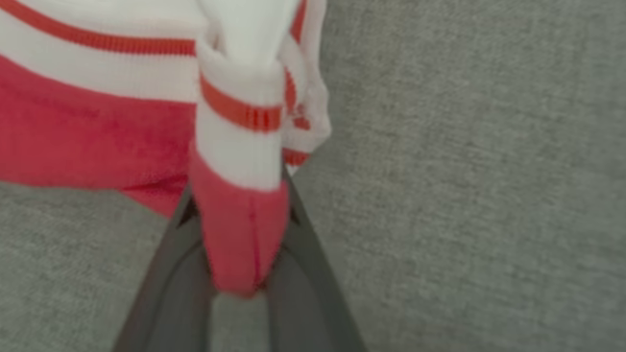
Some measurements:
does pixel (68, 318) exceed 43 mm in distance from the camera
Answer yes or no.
yes

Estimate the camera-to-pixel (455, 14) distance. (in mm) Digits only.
108

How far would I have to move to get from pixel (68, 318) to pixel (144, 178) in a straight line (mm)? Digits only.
38

